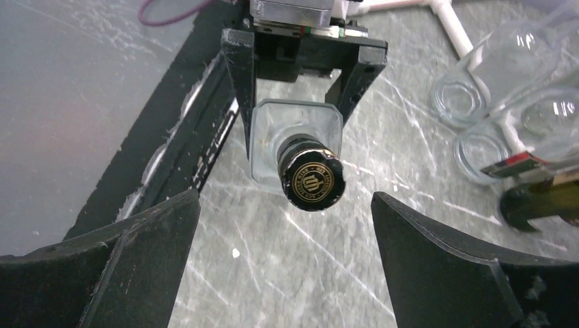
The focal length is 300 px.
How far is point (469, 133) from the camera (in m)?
0.463
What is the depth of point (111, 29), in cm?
44.1
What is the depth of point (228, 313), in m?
0.349
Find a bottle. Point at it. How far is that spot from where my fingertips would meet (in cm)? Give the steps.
Where the fingertips would meet: at (283, 200), depth ≈ 14.9 cm
Bottle: at (513, 58), depth ≈ 38.0 cm
Forward = object depth − fingertip depth = 38.0 − 14.9 = 23.1 cm
Right of the fingertips ≈ 29.0 cm
Down from the fingertips ≈ -15.4 cm
Total distance = √(forward² + right² + down²) = √(23.1² + 29.0² + (-15.4)²) = 40.1 cm
